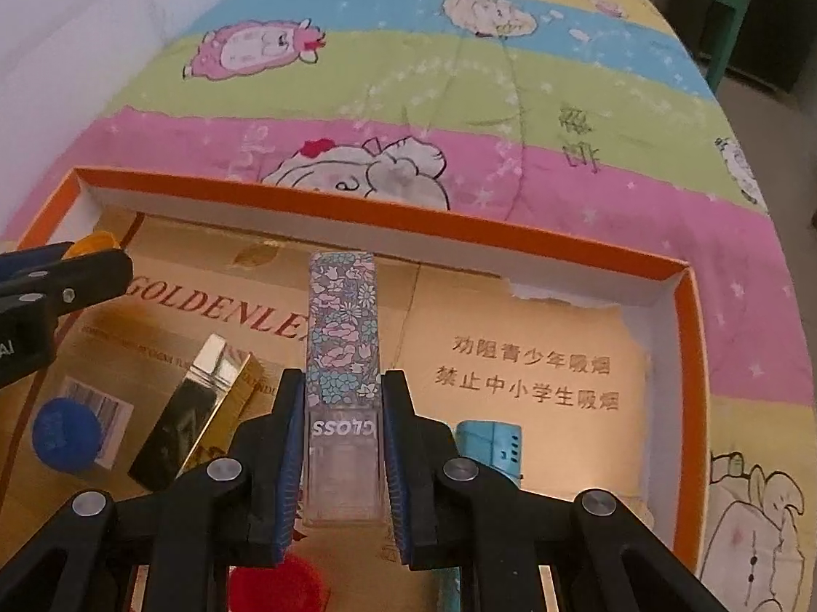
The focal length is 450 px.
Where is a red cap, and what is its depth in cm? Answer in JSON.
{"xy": [279, 597], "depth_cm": 10.9}
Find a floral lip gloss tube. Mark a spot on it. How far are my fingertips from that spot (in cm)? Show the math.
Where the fingertips would meet: at (349, 390), depth ≈ 12.9 cm
Floral lip gloss tube: at (340, 320), depth ≈ 12.4 cm
Forward = object depth - fingertip depth = 12.4 - 12.9 = -0.5 cm
Right of the fingertips ≈ -0.2 cm
Down from the fingertips ≈ -2.1 cm
Straight-line distance = √(forward² + right² + down²) = √((-0.5)² + (-0.2)² + (-2.1)²) = 2.2 cm
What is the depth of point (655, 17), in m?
0.357
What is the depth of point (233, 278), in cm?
19.4
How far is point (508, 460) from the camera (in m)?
0.127
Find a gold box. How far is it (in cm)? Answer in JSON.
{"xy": [196, 408], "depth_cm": 13.9}
